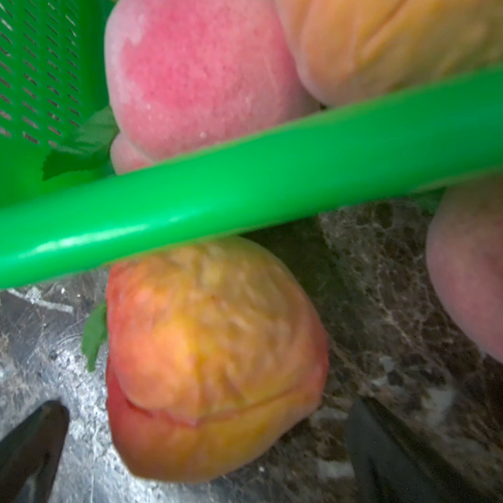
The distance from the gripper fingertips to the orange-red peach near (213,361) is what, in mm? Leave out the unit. 33
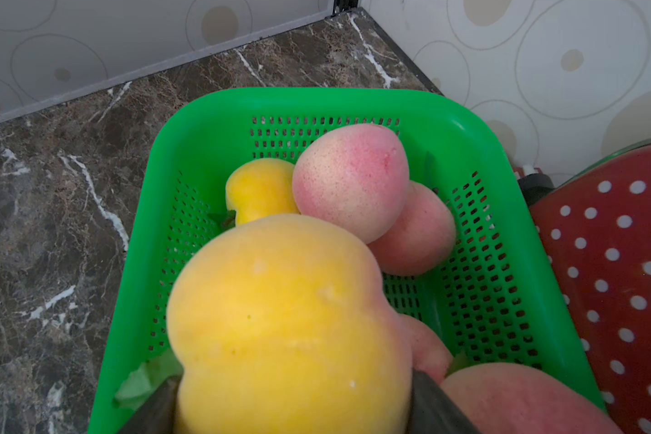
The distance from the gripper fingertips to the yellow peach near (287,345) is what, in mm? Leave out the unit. 30
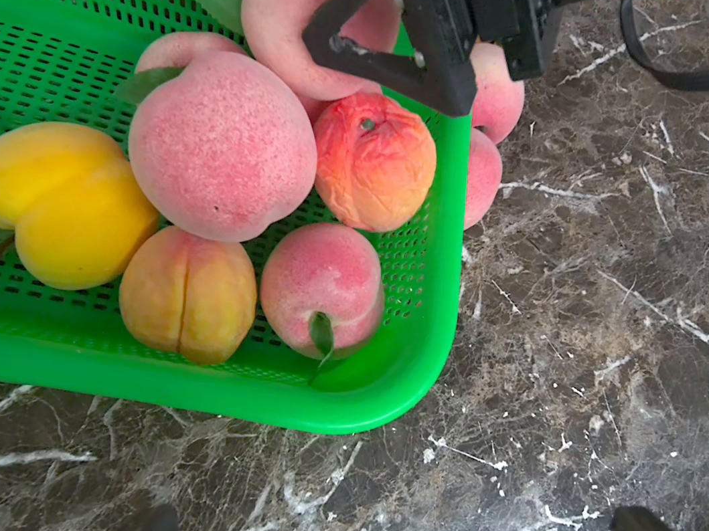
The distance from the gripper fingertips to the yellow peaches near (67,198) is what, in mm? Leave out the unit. 216
